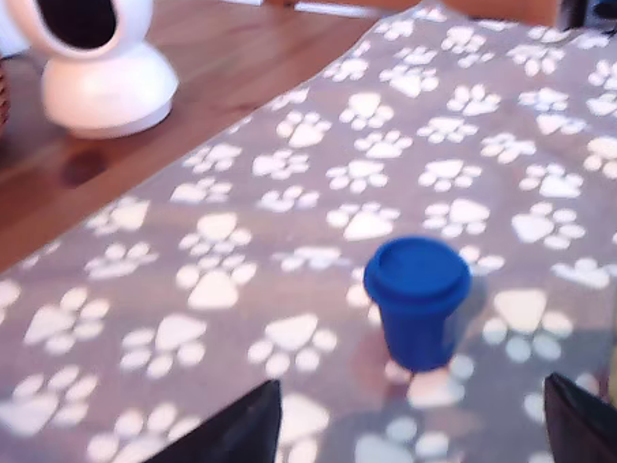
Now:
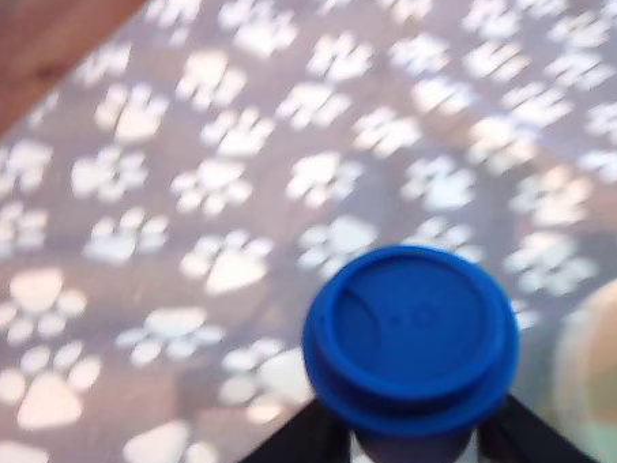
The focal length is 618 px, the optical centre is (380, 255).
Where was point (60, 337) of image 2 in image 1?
[229, 253]
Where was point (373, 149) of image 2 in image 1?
[496, 157]
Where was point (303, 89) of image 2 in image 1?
[439, 119]
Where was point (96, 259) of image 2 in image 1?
[263, 209]
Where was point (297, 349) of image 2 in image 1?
hidden
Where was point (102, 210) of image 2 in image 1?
[272, 184]
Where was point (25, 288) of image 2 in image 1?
[208, 224]
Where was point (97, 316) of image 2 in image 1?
[258, 245]
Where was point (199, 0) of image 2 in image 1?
[365, 66]
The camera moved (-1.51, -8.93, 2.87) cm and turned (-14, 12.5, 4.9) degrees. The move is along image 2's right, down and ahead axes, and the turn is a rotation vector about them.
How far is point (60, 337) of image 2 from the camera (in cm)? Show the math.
In image 1: (229, 253)
Lens distortion: small
Without the rotation = (229, 253) rotated by (14, -12.5, -4.9) degrees = (61, 113)
Shift in y = 113 − 337 = -224 px
Pixels from centre = 113 − 255 = -142 px
Depth = (focal length × move down − pixels from centre × move ahead) / shift = (618 × (-8.93) − (-142) × 2.87) / (-224) = (-5518.74 − (-407.54)) / (-224) = -5111.2 / (-224) = 22.8 cm
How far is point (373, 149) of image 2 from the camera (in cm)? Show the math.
In image 1: (496, 157)
Lens distortion: small
Without the rotation = (496, 157) rotated by (14, -12.5, -4.9) degrees = (347, -9)
Shift in y = -9 − 149 = -158 px
Pixels from centre = -9 − 255 = -264 px
Depth = (focal length × move down − pixels from centre × move ahead) / shift = (618 × (-8.93) − (-264) × 2.87) / (-158) = (-5518.74 − (-757.68)) / (-158) = -4761.06 / (-158) = 30.1 cm
